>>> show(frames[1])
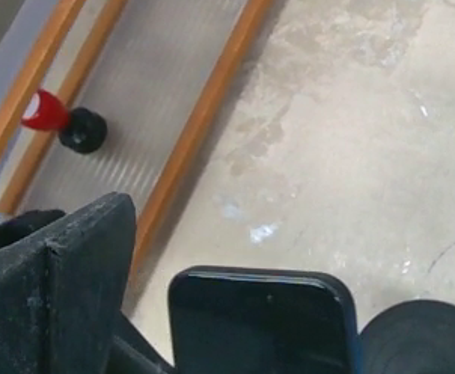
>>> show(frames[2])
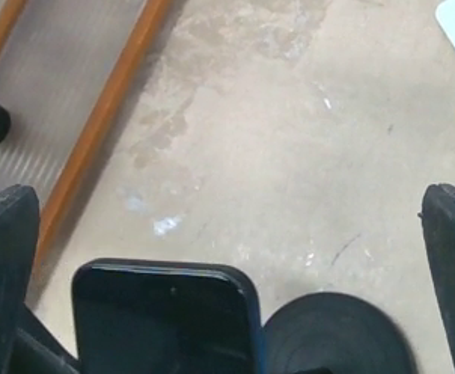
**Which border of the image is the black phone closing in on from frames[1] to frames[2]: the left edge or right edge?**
Left edge

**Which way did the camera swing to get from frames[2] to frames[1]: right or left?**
Left

